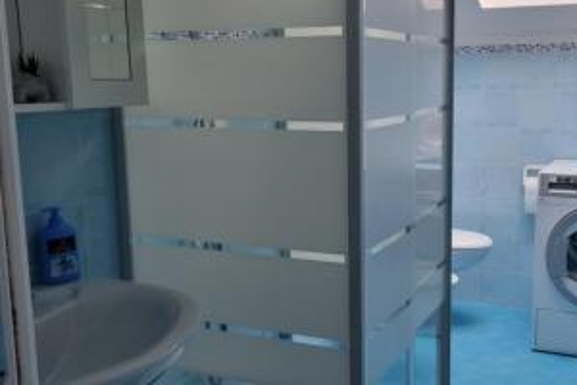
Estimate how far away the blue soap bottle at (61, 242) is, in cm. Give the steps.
Edge pixels: (54, 206), (61, 285)
Real size ~ 18.7 cm
Size in pixels = sqrt((61 - 54)**2 + (285 - 206)**2) = 79 px
Focal length ~ 690 px
Depth = focal length * real size / size in pixels = 690 * 18.7 / 79 = 163.3 cm
